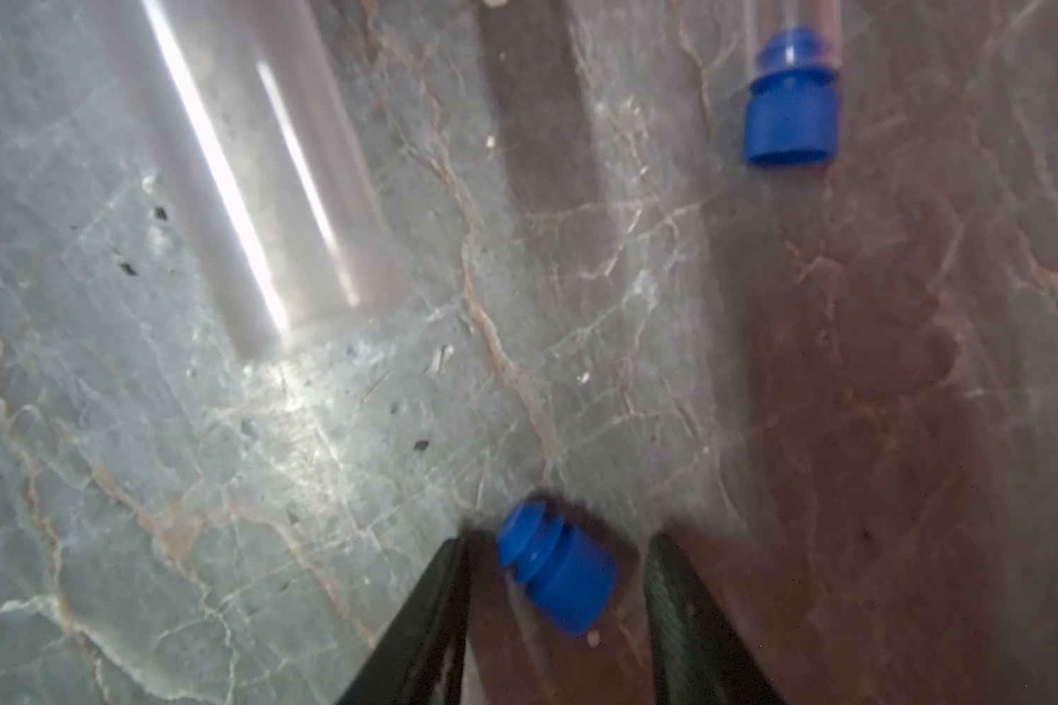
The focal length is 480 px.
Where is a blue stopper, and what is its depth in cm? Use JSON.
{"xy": [561, 564], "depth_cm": 8.7}
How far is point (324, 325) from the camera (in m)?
0.092
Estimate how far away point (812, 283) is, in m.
0.099
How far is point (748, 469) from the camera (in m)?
0.102
